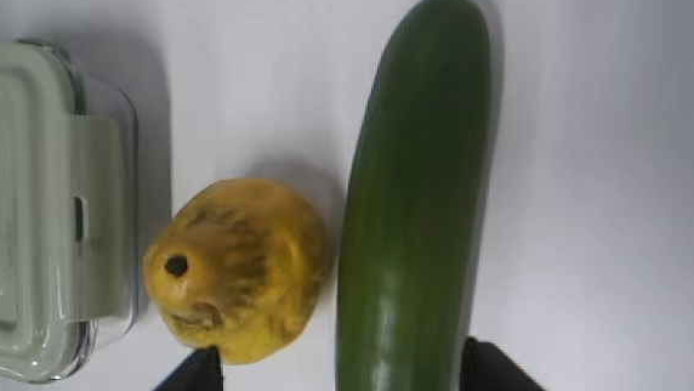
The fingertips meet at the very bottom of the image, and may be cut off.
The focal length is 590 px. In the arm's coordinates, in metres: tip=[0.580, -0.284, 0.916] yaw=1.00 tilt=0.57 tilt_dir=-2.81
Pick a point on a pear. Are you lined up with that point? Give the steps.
Pear: at (239, 270)
Spot straight below the gripper: (456, 304)
Gap right in the image ~ -0.062 m
Gap up in the image ~ 0.014 m
Image right, in the arm's axes = (cos(yaw), sin(yaw)) = (cos(1.00), sin(1.00)) = (0.540, 0.841)
Image up, in the arm's axes = (-sin(yaw), cos(yaw)) = (-0.841, 0.540)
Move = gap right * image right + gap up * image up = -0.062 * (0.540, 0.841) + 0.014 * (-0.841, 0.540) = (-0.045, -0.045) m
Goal = tip + move = (0.580, -0.284) + (-0.045, -0.045) = (0.535, -0.329) m
Distance to move = sqrt((-0.045)**2 + (-0.045)**2) = 0.064 m
Lined up (within 0.02 m)? 0.064 >= 0.02, so no
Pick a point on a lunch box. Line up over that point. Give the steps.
Lunch box: at (27, 203)
Spot straight below the gripper: (456, 304)
Gap right in the image ~ -0.165 m
Gap up in the image ~ 0.035 m
Image right, in the arm's axes = (cos(yaw), sin(yaw)) = (cos(1.00), sin(1.00)) = (0.540, 0.841)
Image up, in the arm's axes = (-sin(yaw), cos(yaw)) = (-0.841, 0.540)
Move = gap right * image right + gap up * image up = -0.165 * (0.540, 0.841) + 0.035 * (-0.841, 0.540) = (-0.119, -0.120) m
Goal = tip + move = (0.580, -0.284) + (-0.119, -0.120) = (0.461, -0.404) m
Distance to move = sqrt((-0.119)**2 + (-0.120)**2) = 0.169 m
Lined up before moving (within 0.02 m)? 0.169 >= 0.02, so no
